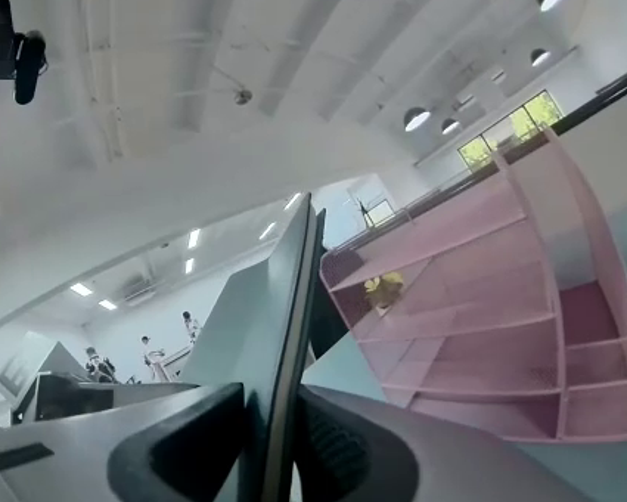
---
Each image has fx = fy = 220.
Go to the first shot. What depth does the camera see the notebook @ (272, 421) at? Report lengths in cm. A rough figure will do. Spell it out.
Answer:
Eight centimetres
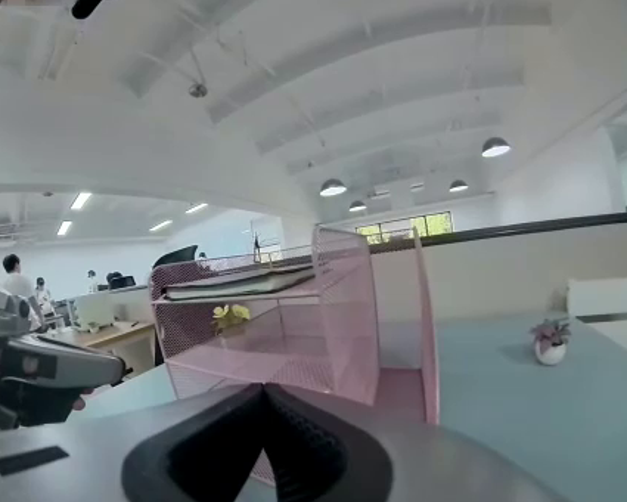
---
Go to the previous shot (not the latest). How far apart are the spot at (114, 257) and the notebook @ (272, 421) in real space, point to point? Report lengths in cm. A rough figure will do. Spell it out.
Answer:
Two hundred eighty-five centimetres
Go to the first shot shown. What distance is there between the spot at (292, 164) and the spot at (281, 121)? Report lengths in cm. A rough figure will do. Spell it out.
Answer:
Eighty-four centimetres
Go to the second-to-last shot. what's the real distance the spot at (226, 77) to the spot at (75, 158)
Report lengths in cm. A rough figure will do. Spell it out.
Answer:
Two hundred one centimetres
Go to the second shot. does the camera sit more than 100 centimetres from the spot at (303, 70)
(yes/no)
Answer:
Yes
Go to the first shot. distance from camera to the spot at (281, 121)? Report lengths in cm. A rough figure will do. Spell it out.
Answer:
Three hundred sixty-nine centimetres
